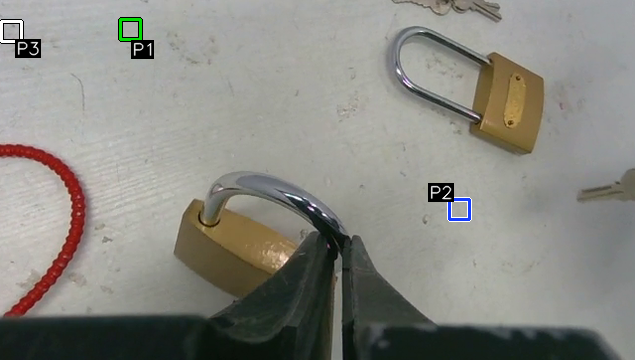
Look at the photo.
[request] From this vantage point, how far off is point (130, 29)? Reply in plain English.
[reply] Depth: 219 millimeters.
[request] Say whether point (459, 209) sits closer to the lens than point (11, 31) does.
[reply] no
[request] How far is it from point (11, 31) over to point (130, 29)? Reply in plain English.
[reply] 48 millimeters or so.
